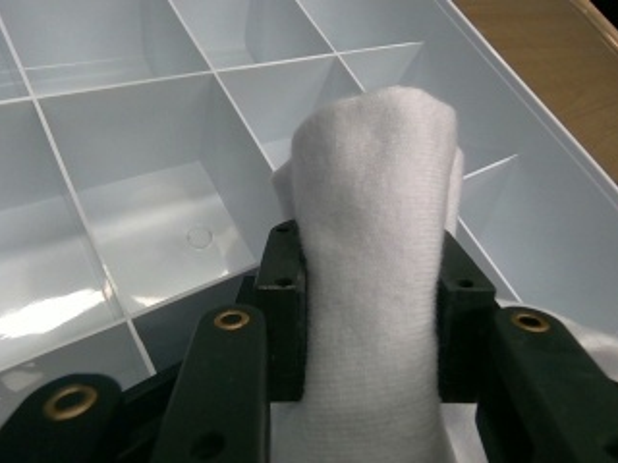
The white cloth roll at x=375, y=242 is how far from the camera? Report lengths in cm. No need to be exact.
8

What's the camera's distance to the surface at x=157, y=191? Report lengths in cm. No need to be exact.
25

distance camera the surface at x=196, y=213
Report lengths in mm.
256

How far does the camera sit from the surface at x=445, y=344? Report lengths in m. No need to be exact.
0.08

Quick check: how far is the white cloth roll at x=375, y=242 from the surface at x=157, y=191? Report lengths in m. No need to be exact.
0.20

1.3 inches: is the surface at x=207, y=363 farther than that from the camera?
yep

